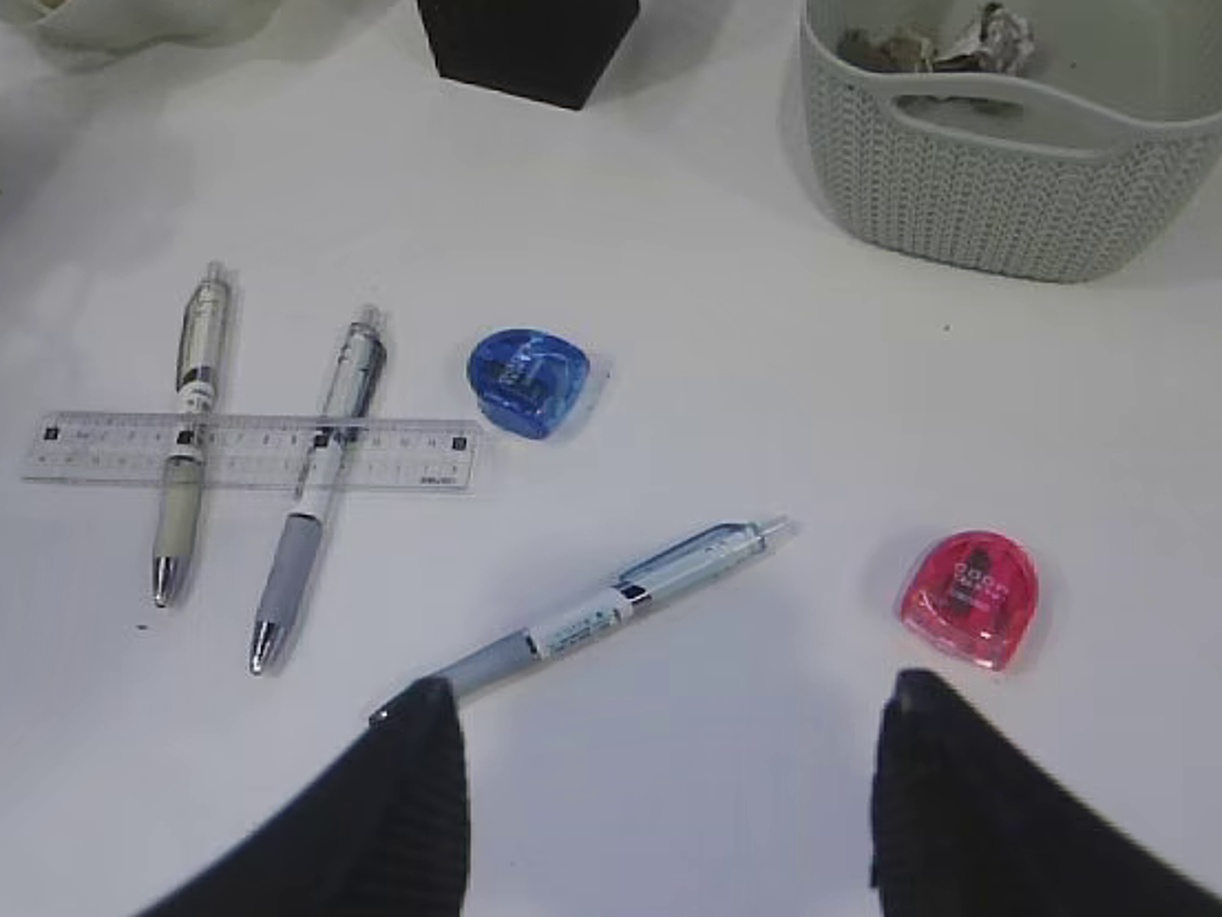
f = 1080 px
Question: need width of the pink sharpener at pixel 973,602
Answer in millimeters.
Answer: 37 mm.

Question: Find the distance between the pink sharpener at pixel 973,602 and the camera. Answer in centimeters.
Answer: 33.7 cm.

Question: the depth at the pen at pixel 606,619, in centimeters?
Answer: 34.9 cm.

